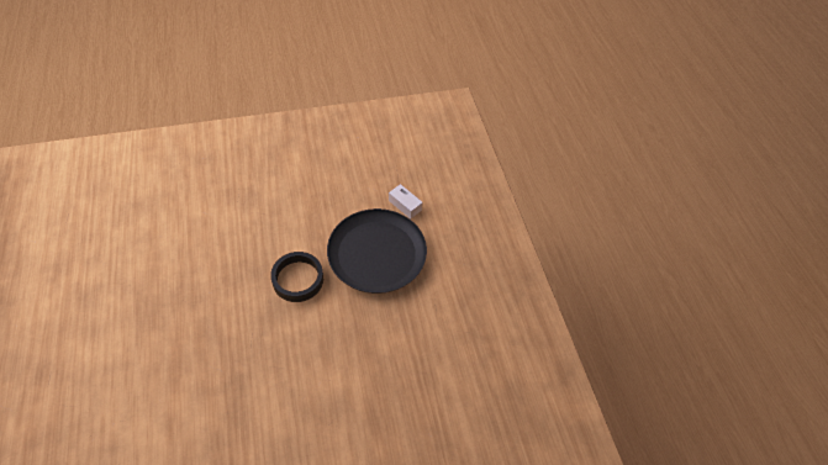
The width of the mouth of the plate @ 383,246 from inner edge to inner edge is 0.183 m.
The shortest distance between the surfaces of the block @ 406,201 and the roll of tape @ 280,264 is 0.202 m.
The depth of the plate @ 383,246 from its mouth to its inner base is 0.016 m.
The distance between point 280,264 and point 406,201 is 0.273 m.
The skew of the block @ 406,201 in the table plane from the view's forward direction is 50°.
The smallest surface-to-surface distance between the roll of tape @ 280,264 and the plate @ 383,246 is 0.015 m.
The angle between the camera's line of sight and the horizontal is 55°.
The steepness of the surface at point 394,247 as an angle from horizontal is 0°.
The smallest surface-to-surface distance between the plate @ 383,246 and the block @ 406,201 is 0.013 m.
